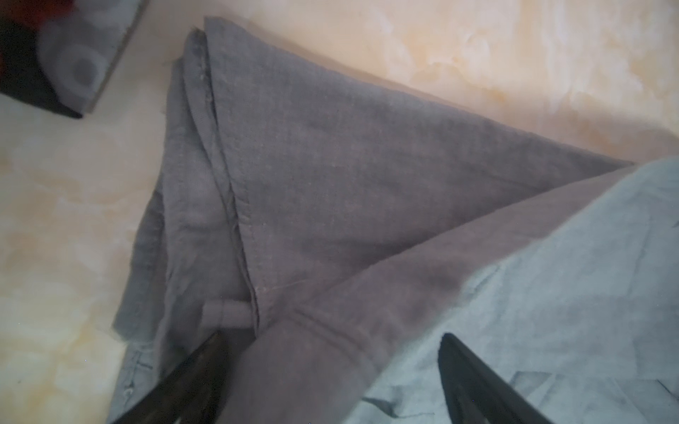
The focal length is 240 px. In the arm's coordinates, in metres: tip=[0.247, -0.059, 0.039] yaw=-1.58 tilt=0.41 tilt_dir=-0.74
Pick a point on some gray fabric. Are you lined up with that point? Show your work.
Gray fabric: at (345, 193)
Where the gripper would land: (316, 317)
Gap right in the picture ~ 0.016 m
Gap up in the picture ~ 0.055 m
Picture right, in the arm's axes = (cos(yaw), sin(yaw)) = (cos(-1.58), sin(-1.58)) = (-0.009, -1.000)
Picture up, in the arm's axes = (-sin(yaw), cos(yaw)) = (1.000, -0.009)
Move = gap right * picture right + gap up * picture up = 0.016 * (-0.009, -1.000) + 0.055 * (1.000, -0.009) = (0.055, -0.016) m
New position = tip + move = (0.247, -0.059) + (0.055, -0.016) = (0.302, -0.075) m
Distance to move = sqrt(0.055**2 + (-0.016)**2) = 0.057 m
Lined up (within 0.02 m)? 0.057 >= 0.02, so no
